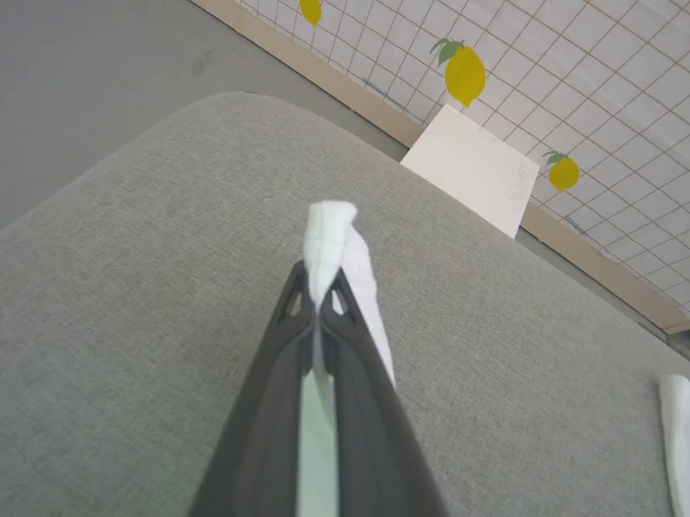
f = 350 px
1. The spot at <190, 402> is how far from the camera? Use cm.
In this image, the depth of the spot at <190, 402> is roughly 15cm.
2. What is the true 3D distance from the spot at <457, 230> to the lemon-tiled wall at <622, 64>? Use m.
The spot at <457, 230> and the lemon-tiled wall at <622, 64> sit about 0.50m from each other.
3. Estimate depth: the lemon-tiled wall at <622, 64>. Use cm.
Seen from the camera, the lemon-tiled wall at <622, 64> lies at a depth of 54cm.
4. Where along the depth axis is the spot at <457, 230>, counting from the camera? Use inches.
The range from the camera to the spot at <457, 230> is 11in.
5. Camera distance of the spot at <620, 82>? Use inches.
From where the picture was taken, the spot at <620, 82> is about 22in away.
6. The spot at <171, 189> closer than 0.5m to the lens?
yes
